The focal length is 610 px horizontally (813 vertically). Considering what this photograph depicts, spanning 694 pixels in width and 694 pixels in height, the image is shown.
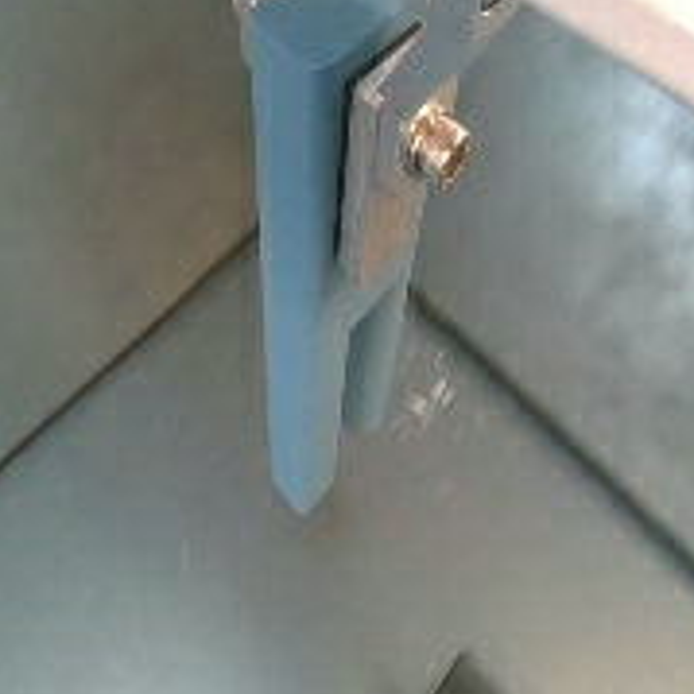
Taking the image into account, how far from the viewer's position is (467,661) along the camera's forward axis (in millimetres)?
254

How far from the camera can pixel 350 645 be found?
28.5 centimetres

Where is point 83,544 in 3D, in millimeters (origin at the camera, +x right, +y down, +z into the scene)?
(-129, 73, 287)

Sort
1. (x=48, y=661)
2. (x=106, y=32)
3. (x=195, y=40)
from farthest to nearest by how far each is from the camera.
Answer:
(x=195, y=40) → (x=106, y=32) → (x=48, y=661)

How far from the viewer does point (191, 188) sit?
13.61 inches

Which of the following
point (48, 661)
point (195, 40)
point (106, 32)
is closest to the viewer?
point (48, 661)

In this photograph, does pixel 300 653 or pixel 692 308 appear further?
pixel 692 308

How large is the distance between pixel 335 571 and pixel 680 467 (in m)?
0.176

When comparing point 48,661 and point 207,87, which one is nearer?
point 48,661

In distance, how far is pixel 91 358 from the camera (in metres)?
0.317

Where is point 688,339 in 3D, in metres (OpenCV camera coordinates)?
(0.169, -0.003, 0.316)

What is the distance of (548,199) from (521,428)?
9.5 centimetres

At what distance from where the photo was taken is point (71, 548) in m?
0.285

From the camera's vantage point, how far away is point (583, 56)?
33.3 cm

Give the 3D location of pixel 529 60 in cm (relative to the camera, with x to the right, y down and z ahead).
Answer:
(10.1, -12.0, 34.3)

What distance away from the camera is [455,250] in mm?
359

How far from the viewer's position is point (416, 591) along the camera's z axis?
0.300m

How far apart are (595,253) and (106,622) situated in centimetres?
28.2

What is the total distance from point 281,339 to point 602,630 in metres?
0.216

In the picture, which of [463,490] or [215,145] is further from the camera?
[215,145]

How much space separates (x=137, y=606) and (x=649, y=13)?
0.907 ft

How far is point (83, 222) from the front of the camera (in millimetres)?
308

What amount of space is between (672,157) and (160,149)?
0.269 metres
